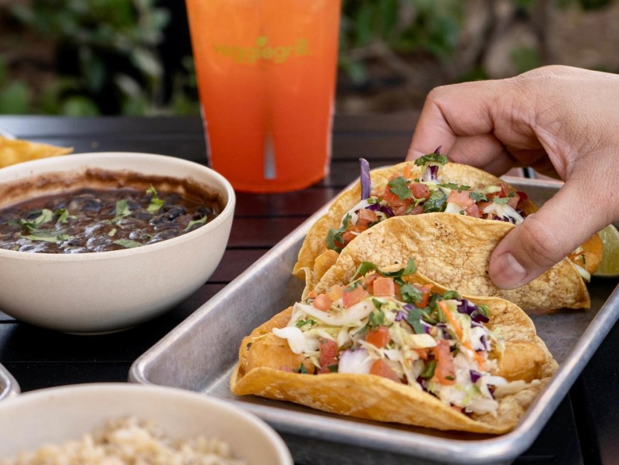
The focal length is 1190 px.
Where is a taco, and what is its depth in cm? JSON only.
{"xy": [398, 356], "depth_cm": 50.2}
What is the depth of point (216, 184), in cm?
62.2
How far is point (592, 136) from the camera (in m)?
0.600
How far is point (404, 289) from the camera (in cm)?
52.9
